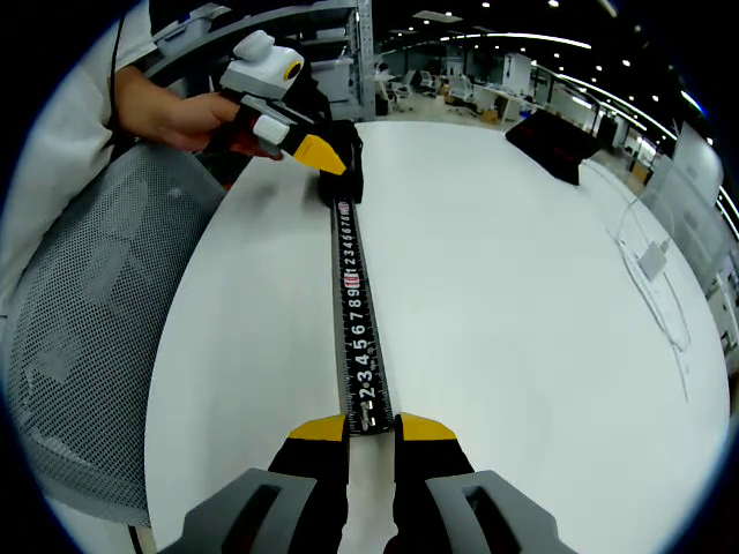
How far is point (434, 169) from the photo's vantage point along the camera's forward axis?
0.305m

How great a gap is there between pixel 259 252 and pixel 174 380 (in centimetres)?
14.1

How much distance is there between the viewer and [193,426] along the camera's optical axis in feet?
0.379

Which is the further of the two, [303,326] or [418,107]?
[418,107]

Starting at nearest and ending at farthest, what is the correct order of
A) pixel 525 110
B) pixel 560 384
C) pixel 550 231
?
pixel 560 384 < pixel 550 231 < pixel 525 110

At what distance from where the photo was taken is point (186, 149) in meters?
0.185

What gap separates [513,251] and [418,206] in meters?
0.109

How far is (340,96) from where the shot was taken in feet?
3.155

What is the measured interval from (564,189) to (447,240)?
294mm

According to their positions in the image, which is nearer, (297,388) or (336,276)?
(297,388)

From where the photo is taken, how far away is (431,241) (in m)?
0.210

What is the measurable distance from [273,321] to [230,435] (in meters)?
0.088

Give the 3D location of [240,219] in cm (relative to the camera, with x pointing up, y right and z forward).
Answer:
(8.8, -16.2, 25.7)

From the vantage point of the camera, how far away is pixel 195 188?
10.50 inches

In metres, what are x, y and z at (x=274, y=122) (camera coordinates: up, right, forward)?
(0.156, -0.091, 0.171)

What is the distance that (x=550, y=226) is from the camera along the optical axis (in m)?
0.226

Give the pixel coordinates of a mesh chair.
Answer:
[81, 313]

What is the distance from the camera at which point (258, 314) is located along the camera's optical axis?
0.170 metres
